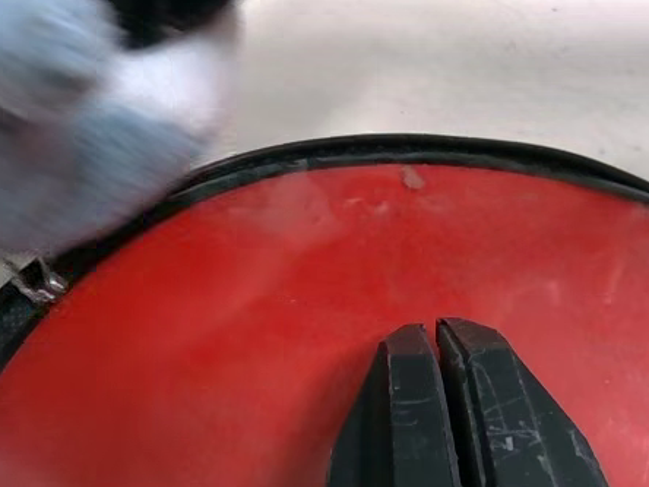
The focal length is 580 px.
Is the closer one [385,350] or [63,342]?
[385,350]

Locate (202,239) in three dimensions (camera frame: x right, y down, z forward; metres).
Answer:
(-0.027, -0.001, 0.130)

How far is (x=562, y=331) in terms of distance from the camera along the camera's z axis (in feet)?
0.358

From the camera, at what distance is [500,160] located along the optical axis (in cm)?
13.8

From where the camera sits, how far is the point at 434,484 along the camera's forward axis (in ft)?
0.194

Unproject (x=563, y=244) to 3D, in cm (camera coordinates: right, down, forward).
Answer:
(5.2, 0.0, 12.1)

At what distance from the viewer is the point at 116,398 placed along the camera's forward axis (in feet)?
0.351

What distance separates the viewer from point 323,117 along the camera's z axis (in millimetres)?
210

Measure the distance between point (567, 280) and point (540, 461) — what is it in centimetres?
6.4

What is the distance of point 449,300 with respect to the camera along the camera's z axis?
0.381 feet

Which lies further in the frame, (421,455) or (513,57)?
(513,57)

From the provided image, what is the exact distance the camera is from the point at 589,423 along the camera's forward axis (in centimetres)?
9.6

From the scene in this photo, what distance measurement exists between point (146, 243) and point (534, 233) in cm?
8.5

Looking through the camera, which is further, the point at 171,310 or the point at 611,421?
the point at 171,310

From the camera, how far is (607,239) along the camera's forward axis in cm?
12.1

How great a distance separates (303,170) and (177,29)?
0.051m

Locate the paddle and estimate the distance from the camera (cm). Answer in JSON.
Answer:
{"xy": [348, 345], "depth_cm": 11.2}

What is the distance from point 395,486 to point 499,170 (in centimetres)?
9.5
